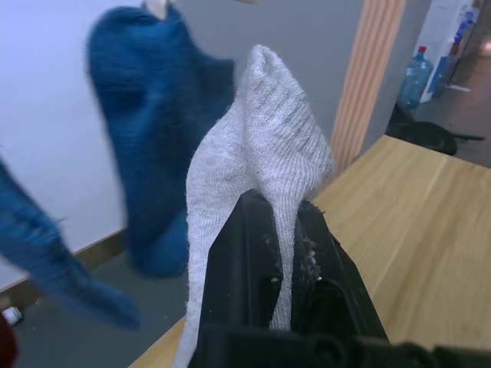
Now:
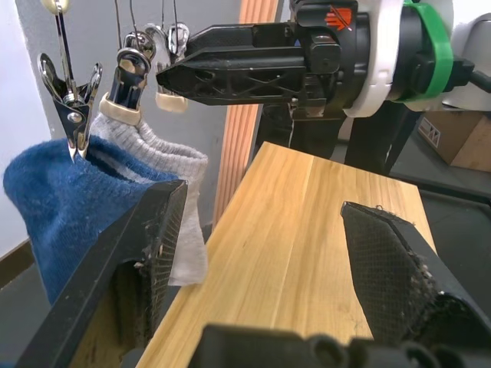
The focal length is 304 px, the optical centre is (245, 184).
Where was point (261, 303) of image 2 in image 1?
hidden
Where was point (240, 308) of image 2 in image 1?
hidden
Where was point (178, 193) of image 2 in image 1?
on the gripper
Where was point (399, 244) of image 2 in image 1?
on the gripper
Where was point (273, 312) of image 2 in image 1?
hidden
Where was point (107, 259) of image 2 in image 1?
on the gripper
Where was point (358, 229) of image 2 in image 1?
on the gripper
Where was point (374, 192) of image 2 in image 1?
out of view
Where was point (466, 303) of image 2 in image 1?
on the gripper
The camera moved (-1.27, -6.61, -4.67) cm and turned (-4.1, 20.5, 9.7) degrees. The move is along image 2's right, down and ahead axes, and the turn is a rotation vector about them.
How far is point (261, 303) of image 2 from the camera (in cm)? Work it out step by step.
In image 1: hidden, so can't triangulate
Depth by eye ≈ 33.5 cm
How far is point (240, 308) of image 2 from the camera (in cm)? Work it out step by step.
In image 1: hidden, so can't triangulate
Depth by eye ≈ 32.9 cm
